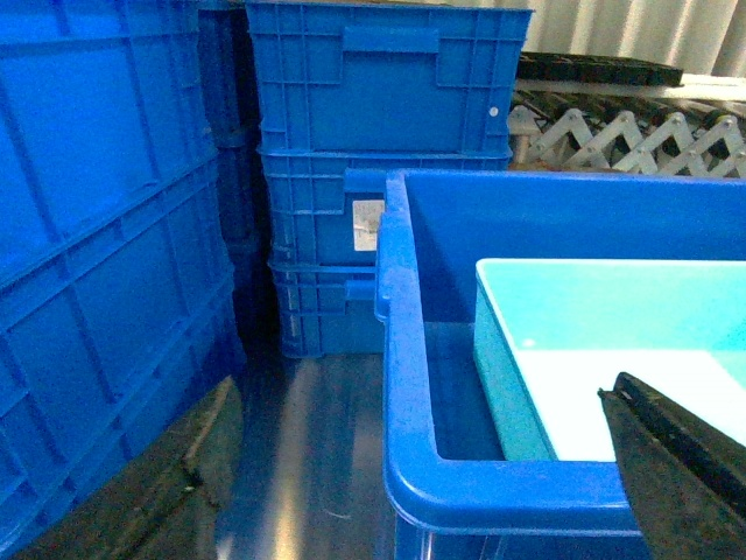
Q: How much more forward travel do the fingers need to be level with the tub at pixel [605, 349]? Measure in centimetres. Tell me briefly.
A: 30.9cm or so.
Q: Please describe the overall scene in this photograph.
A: Several blue plastic crates are visible, some stacked in the background and one standing open on the right with a pale, white-to-turquoise container inside it. A shiny metallic surface lies between the crates, and a grey zigzag metal structure appears at the upper right. Dark, blurred shapes, probably the gripper's fingers, intrude at the lower left and lower right.
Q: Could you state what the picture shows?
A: The picture shows an open blue plastic crate holding a pale container, with other blue crates stacked nearby.
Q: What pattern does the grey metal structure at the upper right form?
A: A zigzag pattern
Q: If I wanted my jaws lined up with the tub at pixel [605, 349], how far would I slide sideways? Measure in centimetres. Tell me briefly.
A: About 22.2cm to the right, I think.
